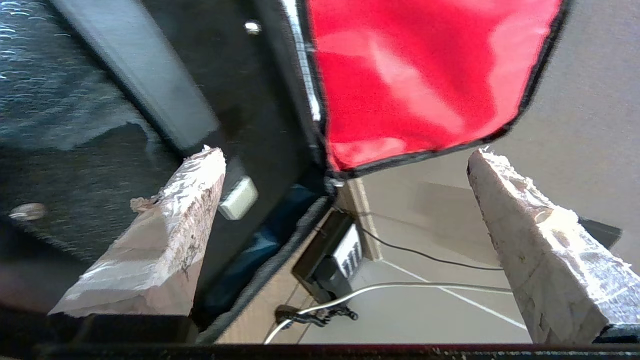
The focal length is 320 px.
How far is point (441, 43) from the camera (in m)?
0.236
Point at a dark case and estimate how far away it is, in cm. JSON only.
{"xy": [60, 99], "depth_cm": 13.8}
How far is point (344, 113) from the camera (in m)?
0.273
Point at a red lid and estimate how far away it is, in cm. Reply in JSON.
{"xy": [415, 74], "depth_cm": 25.3}
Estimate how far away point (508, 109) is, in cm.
27.8
